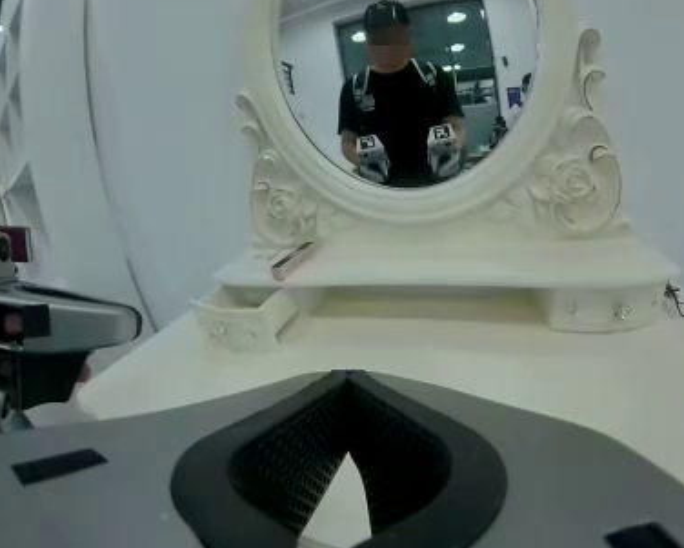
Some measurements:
Do you have the drawer in sight?
yes

what is distance of pixel [566, 157] to the camera
(in cm) No need to be exact.
It's 31 cm away.

I'm wondering how far pixel [326, 186] is from pixel [268, 310]. (in cm) No need to be exact.
Roughly 23 cm.

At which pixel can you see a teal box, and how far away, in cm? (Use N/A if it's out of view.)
N/A

